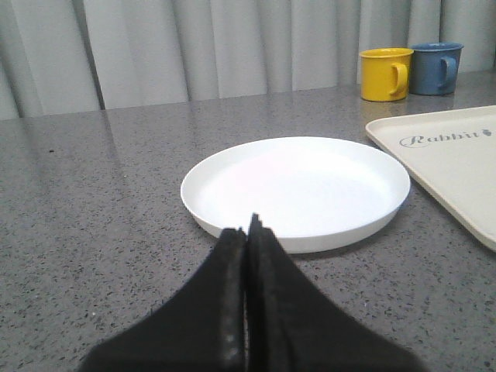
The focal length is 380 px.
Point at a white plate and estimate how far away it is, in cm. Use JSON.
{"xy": [324, 193], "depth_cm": 33.2}
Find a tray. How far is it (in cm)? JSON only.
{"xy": [446, 147], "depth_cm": 39.2}
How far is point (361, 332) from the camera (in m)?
0.066
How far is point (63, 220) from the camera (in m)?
0.331
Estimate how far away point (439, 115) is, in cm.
46.2
